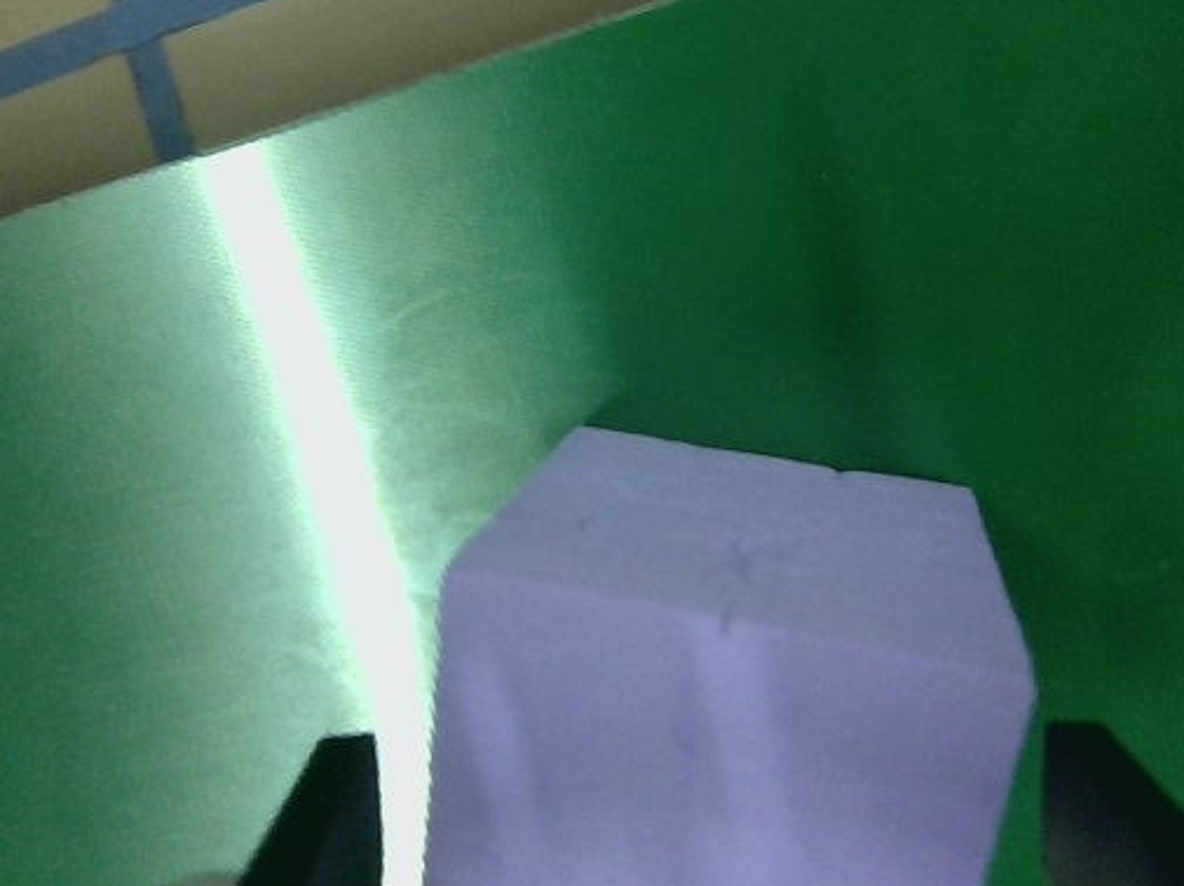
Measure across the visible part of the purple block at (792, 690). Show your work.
Real size ≈ 6.6 cm
Endpoints: (440, 671), (1030, 704)
Apparent size = sqrt((1030 - 440)^2 + (704 - 671)^2) = 591 px
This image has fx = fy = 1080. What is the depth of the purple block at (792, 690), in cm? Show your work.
Distance = focal length * real size / apparent size = 1080 * 6.6 / 591 = 12.1 cm
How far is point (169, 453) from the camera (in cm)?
18.0
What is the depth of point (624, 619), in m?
0.12
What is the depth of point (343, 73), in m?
0.23
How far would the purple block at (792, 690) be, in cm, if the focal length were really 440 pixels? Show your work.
Distance = focal length * real size / apparent size = 440 * 6.6 / 591 = 4.9 cm
